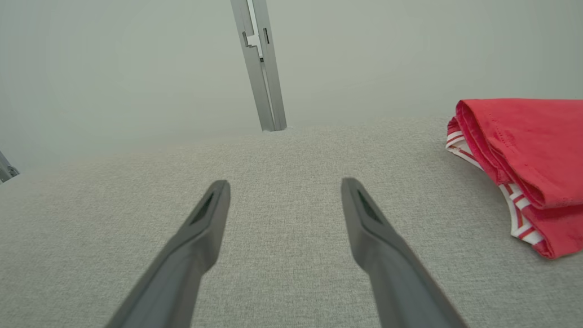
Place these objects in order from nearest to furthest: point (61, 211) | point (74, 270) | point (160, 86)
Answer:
point (74, 270) < point (61, 211) < point (160, 86)

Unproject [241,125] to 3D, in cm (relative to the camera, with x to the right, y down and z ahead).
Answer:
(-14.9, -11.2, 80.7)

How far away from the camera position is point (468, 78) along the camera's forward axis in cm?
69.5

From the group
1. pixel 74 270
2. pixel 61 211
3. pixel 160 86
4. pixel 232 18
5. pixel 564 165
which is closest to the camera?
pixel 564 165

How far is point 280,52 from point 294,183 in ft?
1.571

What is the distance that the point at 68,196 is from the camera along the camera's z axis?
0.388 m

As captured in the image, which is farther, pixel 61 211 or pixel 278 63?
pixel 278 63

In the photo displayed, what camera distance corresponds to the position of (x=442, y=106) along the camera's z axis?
73.2 cm

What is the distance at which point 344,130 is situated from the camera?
44.7cm

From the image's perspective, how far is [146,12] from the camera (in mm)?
663

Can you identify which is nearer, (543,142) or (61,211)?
(543,142)

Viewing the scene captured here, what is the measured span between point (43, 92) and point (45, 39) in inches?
6.90

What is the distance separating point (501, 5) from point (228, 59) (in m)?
0.633

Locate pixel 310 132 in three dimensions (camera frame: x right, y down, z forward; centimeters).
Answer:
(3.0, -5.3, 46.5)

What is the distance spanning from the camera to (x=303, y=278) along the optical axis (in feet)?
0.732

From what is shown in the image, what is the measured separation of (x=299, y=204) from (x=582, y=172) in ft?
0.755

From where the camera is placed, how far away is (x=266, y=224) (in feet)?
0.906

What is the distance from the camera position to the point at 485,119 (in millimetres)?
270

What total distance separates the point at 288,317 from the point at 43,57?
0.983m

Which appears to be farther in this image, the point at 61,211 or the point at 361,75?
the point at 361,75

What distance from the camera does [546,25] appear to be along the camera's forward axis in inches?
24.60

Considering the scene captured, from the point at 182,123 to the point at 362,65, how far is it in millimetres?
529

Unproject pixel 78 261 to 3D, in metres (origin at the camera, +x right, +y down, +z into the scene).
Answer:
(-0.221, 0.102, 0.270)
